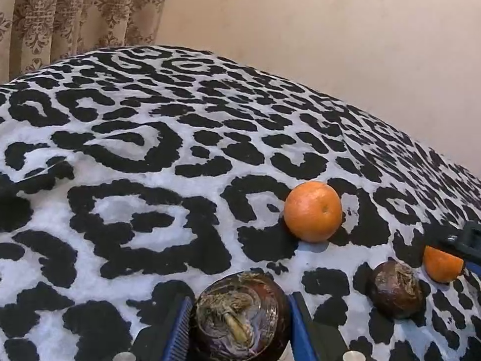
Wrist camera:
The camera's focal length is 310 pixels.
<question>If the goal is to get the big orange @ <313, 211> nearer the photo's vertical midline, should I tap its right or left side?</question>
<answer>right</answer>
<question>Dragging a cursor across the photo from the left edge to the right edge, which would it pass first, the smaller orange @ <442, 264> or the big orange @ <313, 211>?</question>
<answer>the big orange</answer>
<question>Which side of the frame should the arm head for if it wants to avoid the smaller orange @ <442, 264>: right or left?</question>
<answer>left</answer>
<question>In a camera frame with z pointing forward, is the z-offset from the dark brown round fruit @ <242, 322> to the smaller orange @ <442, 264> positive or negative?</question>
<answer>positive</answer>
<question>If a sonar at the camera pinged, whose echo would come back first, the dark brown round fruit @ <242, 322> or the big orange @ <313, 211>?</question>
<answer>the dark brown round fruit</answer>
